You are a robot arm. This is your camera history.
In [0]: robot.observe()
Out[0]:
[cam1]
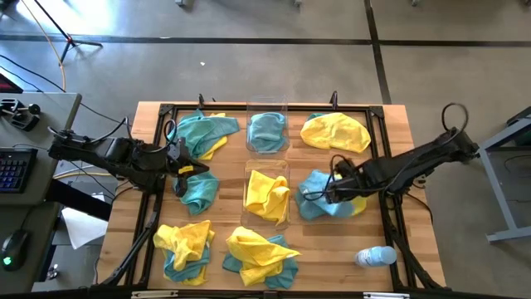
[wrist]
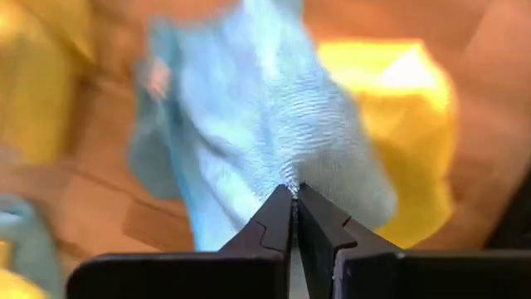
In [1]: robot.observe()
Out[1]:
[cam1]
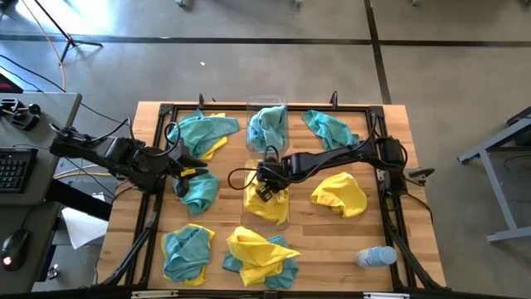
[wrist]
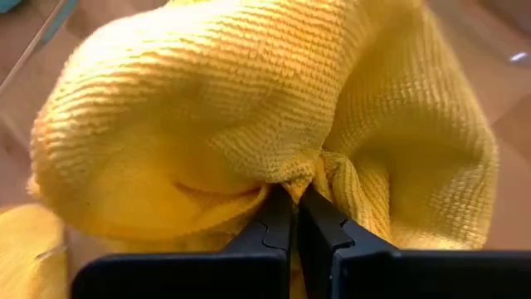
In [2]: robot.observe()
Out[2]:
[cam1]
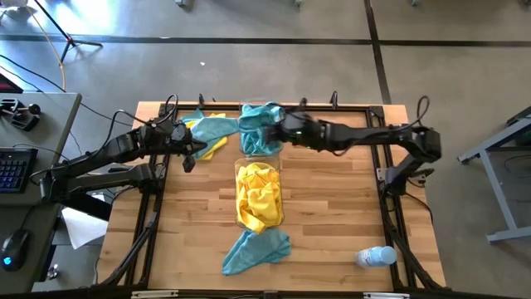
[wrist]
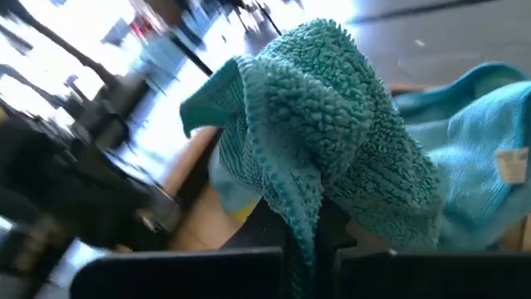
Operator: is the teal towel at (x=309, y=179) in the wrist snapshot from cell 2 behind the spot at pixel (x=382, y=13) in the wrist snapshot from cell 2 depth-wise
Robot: No
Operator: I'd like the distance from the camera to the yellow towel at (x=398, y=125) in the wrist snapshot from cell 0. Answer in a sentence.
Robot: The yellow towel at (x=398, y=125) in the wrist snapshot from cell 0 sits about 152 millimeters away.
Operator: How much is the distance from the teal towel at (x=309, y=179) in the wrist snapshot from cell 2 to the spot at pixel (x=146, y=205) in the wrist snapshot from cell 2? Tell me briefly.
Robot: 251 millimeters
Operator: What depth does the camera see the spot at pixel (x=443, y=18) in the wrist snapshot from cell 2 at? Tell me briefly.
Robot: It's about 1478 millimeters away.
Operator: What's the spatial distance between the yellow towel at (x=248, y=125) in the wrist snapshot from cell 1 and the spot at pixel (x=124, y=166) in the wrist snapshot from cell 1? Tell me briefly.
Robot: 42 millimeters
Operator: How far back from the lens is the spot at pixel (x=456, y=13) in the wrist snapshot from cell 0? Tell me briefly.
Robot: 210 millimeters.
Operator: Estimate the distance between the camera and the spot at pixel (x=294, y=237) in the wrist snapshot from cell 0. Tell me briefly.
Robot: About 95 millimeters from the camera.
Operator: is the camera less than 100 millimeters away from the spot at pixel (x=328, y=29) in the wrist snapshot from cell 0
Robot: No
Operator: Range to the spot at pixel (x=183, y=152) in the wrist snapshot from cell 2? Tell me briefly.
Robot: Depth: 666 millimeters.
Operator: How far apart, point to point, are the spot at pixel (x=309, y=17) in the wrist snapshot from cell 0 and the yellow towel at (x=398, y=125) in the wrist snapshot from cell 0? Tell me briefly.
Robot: About 122 millimeters.
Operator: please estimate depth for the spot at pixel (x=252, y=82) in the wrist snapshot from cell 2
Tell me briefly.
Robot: Close to 83 millimeters.
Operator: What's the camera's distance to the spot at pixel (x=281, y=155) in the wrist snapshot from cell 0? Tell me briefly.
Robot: Estimated at 116 millimeters.
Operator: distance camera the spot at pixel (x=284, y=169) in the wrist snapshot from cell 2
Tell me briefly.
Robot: 81 millimeters.
